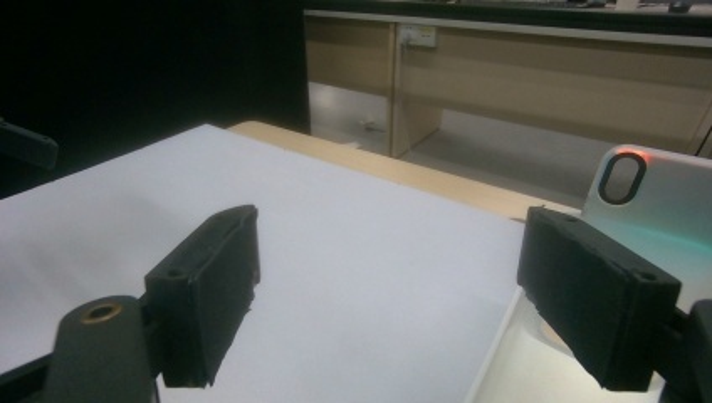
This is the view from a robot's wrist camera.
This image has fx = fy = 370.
**Depth of the phone case @ (x=664, y=197) from the viewer?
(1) 0.212 m
(2) 0.314 m
(3) 0.465 m
(4) 0.143 m**
1

**Compute the depth of the spot at pixel (x=257, y=42) in camera coordinates.
(1) 2.968 m
(2) 1.458 m**
2

**Could you estimate how far the spot at pixel (x=417, y=135) is from the camera?
(1) 2.095 m
(2) 9.105 m
(3) 4.368 m**
1

**Does the camera see the spot at pixel (x=98, y=182) at a greater distance than the spot at pixel (x=368, y=128)?
(1) Yes
(2) No**
2

**how far away is the spot at pixel (x=403, y=323) from the camera in this shot
(1) 0.289 m
(2) 0.173 m
(3) 0.104 m
(4) 0.062 m**
1

**Distance of the spot at pixel (x=165, y=210) from the lens?
(1) 0.666 m
(2) 0.423 m
(3) 0.269 m**
2

